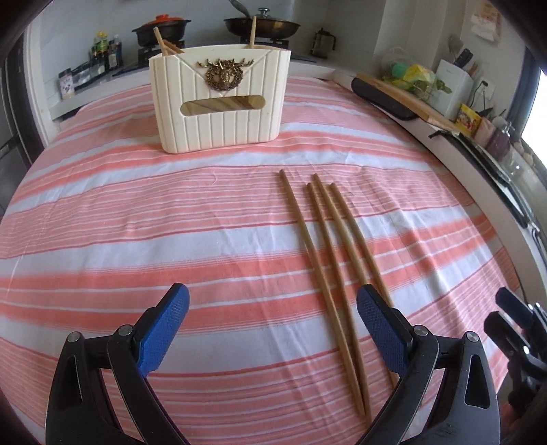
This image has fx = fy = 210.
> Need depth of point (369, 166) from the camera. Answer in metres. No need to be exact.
0.26
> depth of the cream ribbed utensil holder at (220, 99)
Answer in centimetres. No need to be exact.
20
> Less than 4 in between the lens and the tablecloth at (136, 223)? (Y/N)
N.
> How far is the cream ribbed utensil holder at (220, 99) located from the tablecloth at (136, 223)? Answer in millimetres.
157
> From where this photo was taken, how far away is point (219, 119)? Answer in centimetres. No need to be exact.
22
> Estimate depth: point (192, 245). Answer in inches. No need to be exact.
6
